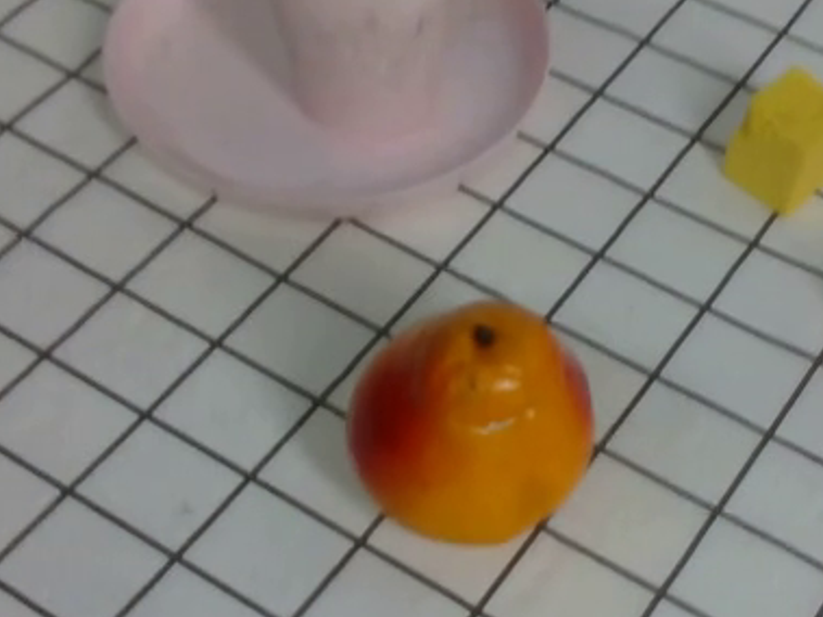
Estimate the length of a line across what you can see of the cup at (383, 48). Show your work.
Real span ≈ 6.3 cm
Endpoints: (287, 48), (446, 48)
Span in the image = 446 - 287 = 159 px
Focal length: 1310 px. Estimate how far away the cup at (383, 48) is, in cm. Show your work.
Distance = focal length * real span / span in the image = 1310 * 6.3 / 159 = 51.9 cm
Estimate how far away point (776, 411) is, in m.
0.491
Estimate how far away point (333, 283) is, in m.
0.517
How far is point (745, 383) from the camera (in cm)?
49.7
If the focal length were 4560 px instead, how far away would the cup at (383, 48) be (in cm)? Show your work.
Distance = focal length * real span / span in the image = 4560 * 6.3 / 159 = 180.7 cm
